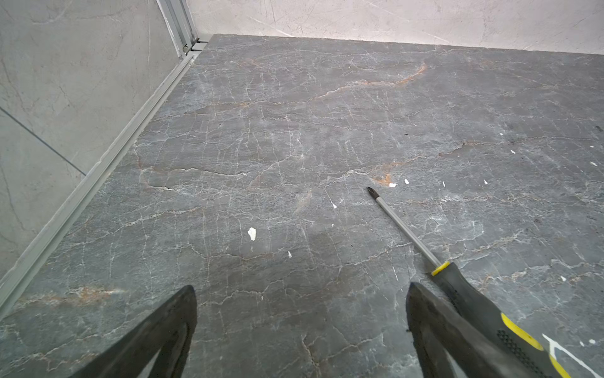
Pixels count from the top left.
1. how far ahead of the gripper tips is the screwdriver at <475, 306> along its axis
I need it in inches.
0.8
2. pointing at the screwdriver at <475, 306>: required horizontal and vertical move
I need it in inches.
right: 4.2, down: 1.3
